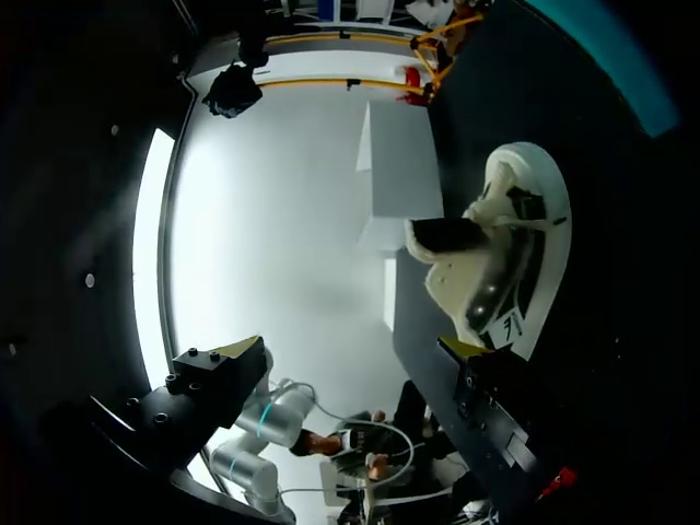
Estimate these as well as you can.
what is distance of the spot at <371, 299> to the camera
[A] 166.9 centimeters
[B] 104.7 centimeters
[A] 166.9 centimeters

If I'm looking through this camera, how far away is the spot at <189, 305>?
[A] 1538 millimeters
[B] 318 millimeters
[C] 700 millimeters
[A] 1538 millimeters

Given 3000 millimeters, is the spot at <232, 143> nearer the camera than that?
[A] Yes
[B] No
[A] Yes

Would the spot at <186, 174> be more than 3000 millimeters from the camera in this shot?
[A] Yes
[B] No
[B] No

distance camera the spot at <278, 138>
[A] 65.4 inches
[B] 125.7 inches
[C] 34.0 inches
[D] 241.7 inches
[A] 65.4 inches

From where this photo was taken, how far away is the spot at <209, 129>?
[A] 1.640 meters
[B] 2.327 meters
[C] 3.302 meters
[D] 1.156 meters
[A] 1.640 meters

